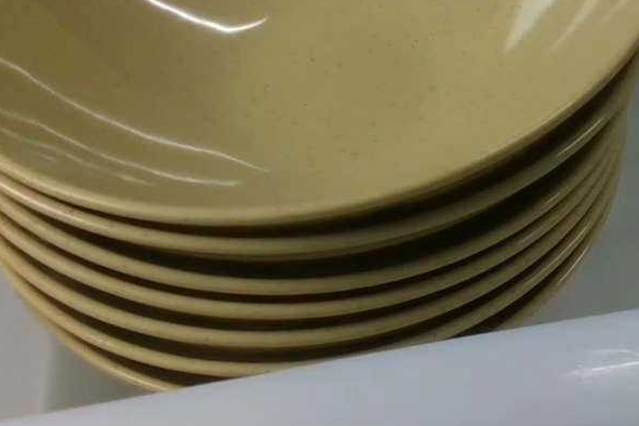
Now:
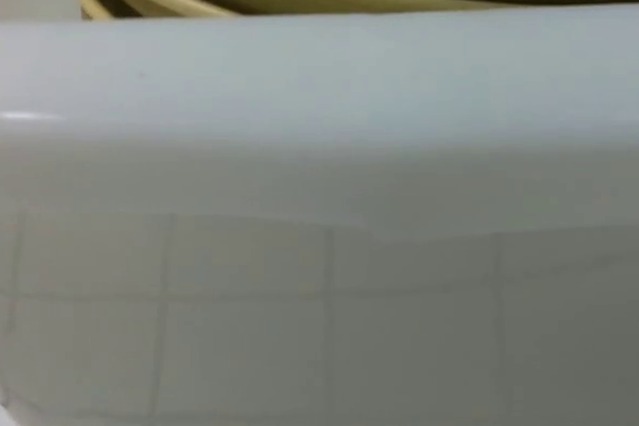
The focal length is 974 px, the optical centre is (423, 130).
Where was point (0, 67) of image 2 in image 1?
out of view
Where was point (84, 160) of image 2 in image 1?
out of view
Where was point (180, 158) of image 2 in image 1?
out of view
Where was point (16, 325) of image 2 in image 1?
out of view
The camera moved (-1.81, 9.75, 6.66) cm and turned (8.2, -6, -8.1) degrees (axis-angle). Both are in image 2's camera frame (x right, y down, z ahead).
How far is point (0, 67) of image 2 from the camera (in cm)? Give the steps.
Same point in image 1: out of view, so can't triangulate
Estimated depth ≈ 13.6 cm
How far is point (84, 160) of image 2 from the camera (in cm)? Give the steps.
Same point in image 1: out of view, so can't triangulate
Estimated depth ≈ 12.9 cm
